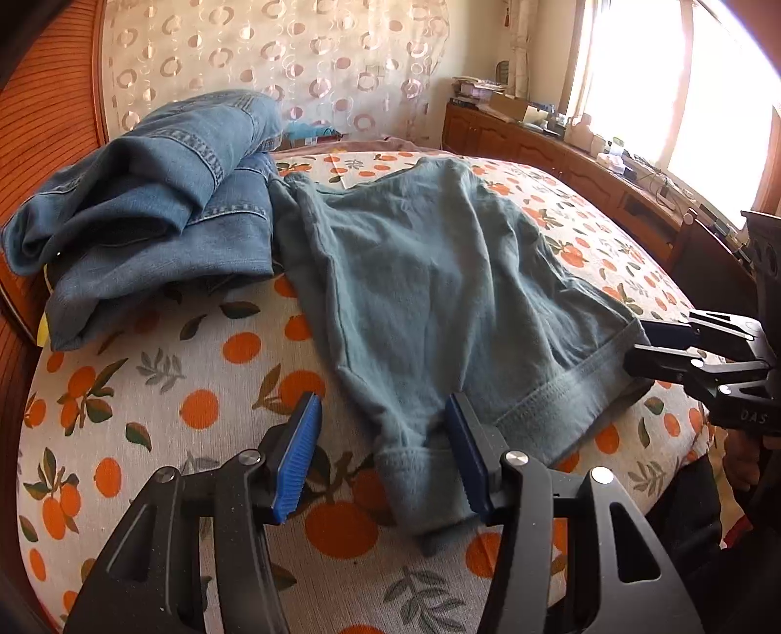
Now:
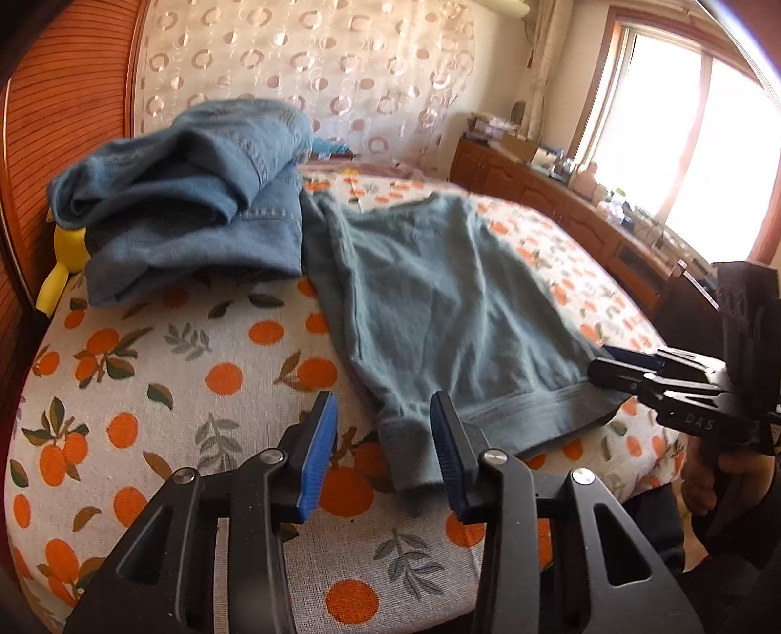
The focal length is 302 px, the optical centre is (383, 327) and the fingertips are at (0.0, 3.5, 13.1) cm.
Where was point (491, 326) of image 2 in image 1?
[500, 304]
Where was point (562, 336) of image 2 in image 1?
[584, 304]
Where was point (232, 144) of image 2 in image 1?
[172, 141]
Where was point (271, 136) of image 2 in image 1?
[222, 125]
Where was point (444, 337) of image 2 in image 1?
[447, 326]
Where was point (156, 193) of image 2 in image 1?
[96, 217]
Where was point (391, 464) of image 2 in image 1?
[395, 497]
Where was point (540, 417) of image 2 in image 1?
[568, 408]
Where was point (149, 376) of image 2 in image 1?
[126, 415]
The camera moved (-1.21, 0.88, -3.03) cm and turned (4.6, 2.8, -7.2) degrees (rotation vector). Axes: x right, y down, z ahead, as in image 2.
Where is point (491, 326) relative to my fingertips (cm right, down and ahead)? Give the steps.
Same point in image 1: (500, 304)
Lens distortion: too large to triangulate
Estimated depth ~ 20.2 cm
Right of the camera ~ 7.5 cm
Down from the camera ~ 0.0 cm
Offset = (right, down, depth) - fingertips = (7.5, 0.0, 20.2) - (0.0, 3.5, 13.1) = (7.5, -3.5, 7.1) cm
Is that point where the fingertips would close? no
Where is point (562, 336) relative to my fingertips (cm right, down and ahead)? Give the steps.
Same point in image 1: (584, 304)
Lens distortion: noticeable, but triangulation still works here
With the camera's turn undone = (584, 304) rotated by (-4.6, -2.8, 7.2) degrees = (563, 352)
Disparity in y = 352 - 336 = 16 px
Pixels from centre = 352 - 327 = 25 px
Depth = (focal length * move down - pixels from centre * move ahead) / disparity = (302 * 0.88 - 25 * (-3.03)) / 16 = (265.76 - (-75.75)) / 16 = 341.51 / 16 = 21.3 cm
Right of the camera ~ 14.4 cm
Down from the camera ~ 0.7 cm
Offset = (right, down, depth) - fingertips = (14.4, 0.7, 21.3) - (0.0, 3.5, 13.1) = (14.4, -2.8, 8.2) cm
Is that point where the fingertips would close? no
